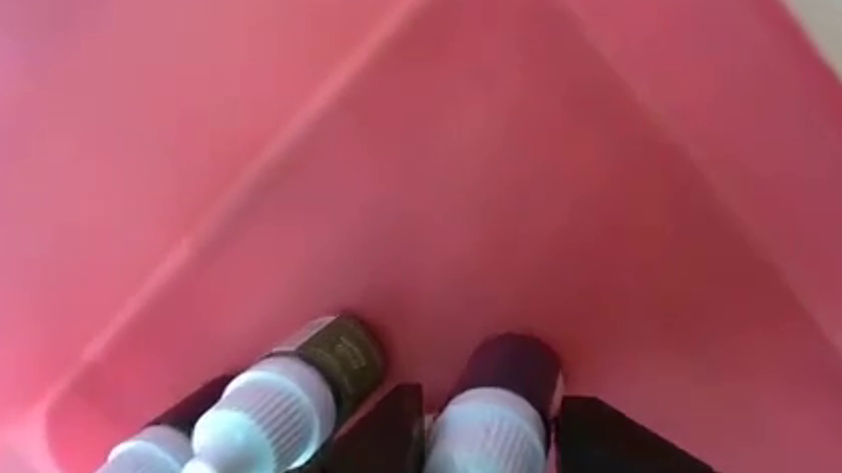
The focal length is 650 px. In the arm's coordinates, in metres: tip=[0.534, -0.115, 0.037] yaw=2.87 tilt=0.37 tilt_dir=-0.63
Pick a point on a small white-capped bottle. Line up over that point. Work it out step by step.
Small white-capped bottle: pixel (488, 443)
Spot straight below the gripper: (498, 416)
Gap right in the image ≈ 0.003 m
Gap up in the image ≈ 0.003 m
Image right, in the arm's axes = (cos(yaw), sin(yaw)) = (cos(2.87), sin(2.87)) = (-0.963, 0.268)
Image up, in the arm's axes = (-sin(yaw), cos(yaw)) = (-0.268, -0.963)
Move = gap right * image right + gap up * image up = 0.003 * (-0.963, 0.268) + 0.003 * (-0.268, -0.963) = (-0.004, -0.002) m
Target = tip + move = (0.534, -0.115) + (-0.004, -0.002) = (0.530, -0.117) m
Distance to move = sqrt((-0.004)^2 + (-0.002)^2) = 0.004 m
Already lined up (within 0.02 m)? 0.004 < 0.02, so yes
